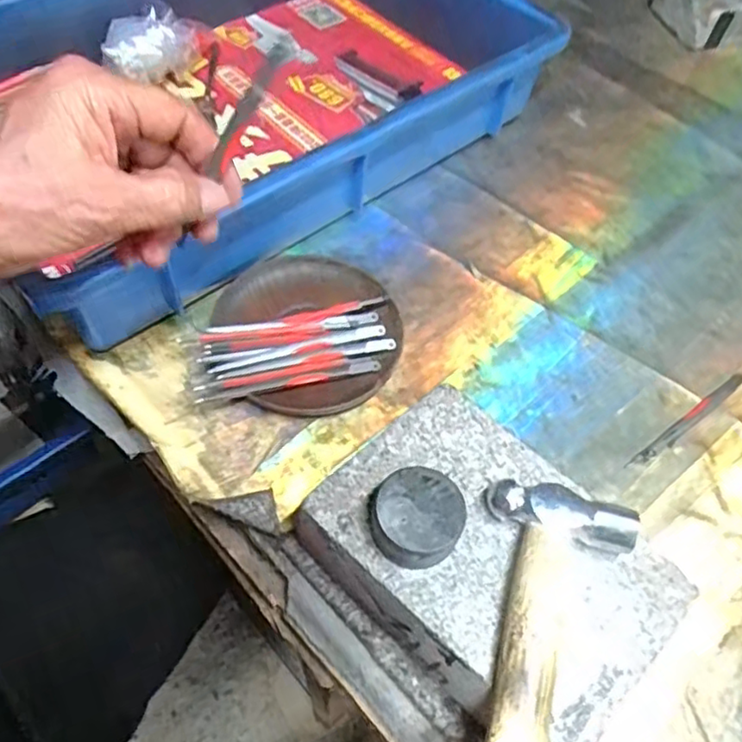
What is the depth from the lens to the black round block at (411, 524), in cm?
26.8
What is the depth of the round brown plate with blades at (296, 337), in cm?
39.0
